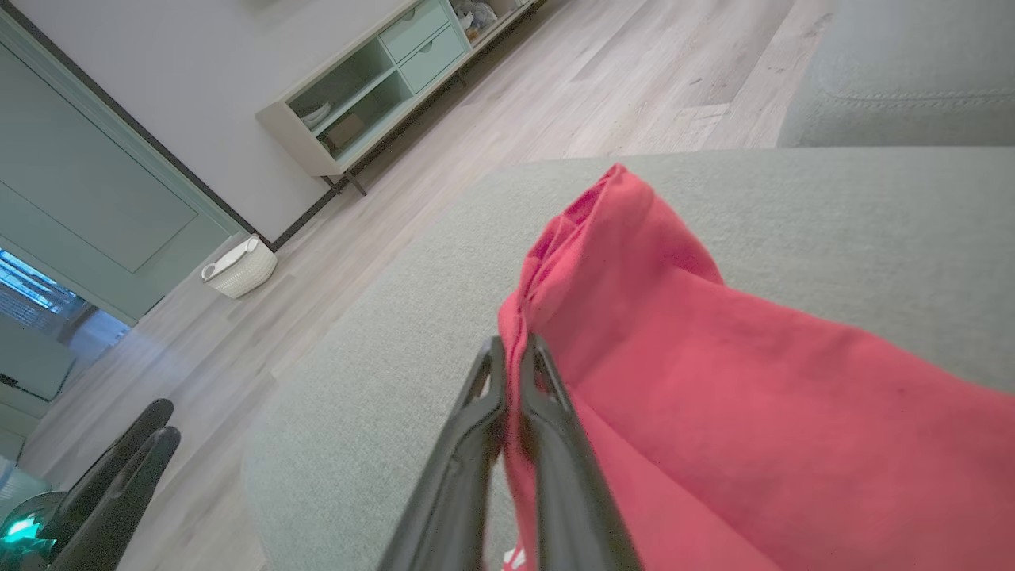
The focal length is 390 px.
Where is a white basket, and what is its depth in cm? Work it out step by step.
Location: (239, 269)
Edge pixels: (213, 288), (270, 250)
Apparent span = sqrt((270 - 213)^2 + (288 - 250)^2) = 69 px
Real span ≈ 30.8 cm
Depth = focal length * real span / apparent span = 390 * 30.8 / 69 = 174.1 cm
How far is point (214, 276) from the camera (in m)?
1.78
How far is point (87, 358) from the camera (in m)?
2.24
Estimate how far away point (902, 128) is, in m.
0.32
